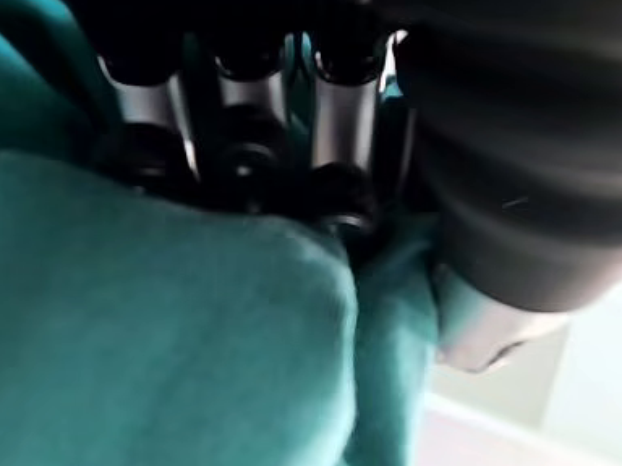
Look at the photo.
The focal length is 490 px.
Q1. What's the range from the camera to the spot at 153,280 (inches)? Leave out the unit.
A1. 3.4

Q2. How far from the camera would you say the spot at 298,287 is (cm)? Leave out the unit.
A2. 8.9

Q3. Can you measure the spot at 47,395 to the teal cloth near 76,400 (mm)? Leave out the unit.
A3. 5

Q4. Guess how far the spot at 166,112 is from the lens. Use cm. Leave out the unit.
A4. 9.8

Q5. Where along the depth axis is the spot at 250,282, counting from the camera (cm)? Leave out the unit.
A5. 8.9

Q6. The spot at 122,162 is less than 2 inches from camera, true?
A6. Nope.

